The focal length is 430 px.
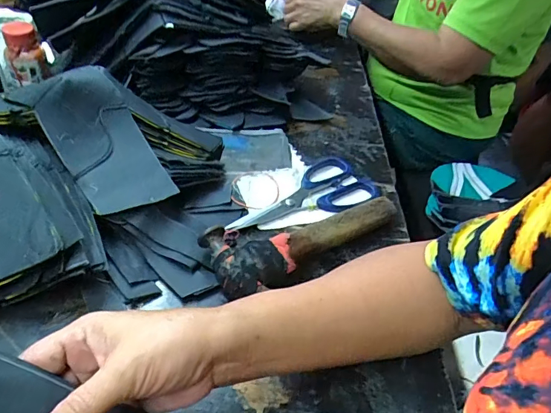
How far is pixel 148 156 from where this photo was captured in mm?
449

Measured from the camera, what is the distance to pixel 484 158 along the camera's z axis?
1.073 metres

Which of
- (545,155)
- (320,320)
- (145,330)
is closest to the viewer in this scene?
(145,330)

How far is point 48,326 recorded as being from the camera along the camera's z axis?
0.372 metres

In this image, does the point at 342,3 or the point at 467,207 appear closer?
the point at 467,207

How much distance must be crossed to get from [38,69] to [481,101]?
856 millimetres

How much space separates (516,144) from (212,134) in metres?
1.352

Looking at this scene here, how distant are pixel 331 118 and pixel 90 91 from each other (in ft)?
1.180

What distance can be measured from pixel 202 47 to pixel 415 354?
46.3 cm

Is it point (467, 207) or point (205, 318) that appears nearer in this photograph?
point (205, 318)

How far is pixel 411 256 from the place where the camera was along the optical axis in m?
0.366

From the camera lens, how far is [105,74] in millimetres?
462

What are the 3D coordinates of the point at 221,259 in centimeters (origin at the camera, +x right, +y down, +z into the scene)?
(-5.0, 4.8, 39.4)

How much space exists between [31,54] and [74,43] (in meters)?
0.069

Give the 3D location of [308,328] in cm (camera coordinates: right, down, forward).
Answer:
(2.3, 8.5, 30.3)

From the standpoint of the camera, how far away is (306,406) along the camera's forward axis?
34.3 centimetres

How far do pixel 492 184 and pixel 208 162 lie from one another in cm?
71.2

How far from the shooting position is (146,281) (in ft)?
1.338

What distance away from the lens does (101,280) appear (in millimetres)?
404

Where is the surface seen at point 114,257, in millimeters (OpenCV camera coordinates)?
(-155, 49, 413)

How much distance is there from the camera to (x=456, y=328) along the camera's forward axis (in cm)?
36.9

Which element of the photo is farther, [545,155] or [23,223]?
[545,155]

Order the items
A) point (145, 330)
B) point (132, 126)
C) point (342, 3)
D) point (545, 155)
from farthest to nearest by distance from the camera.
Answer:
point (545, 155), point (342, 3), point (132, 126), point (145, 330)
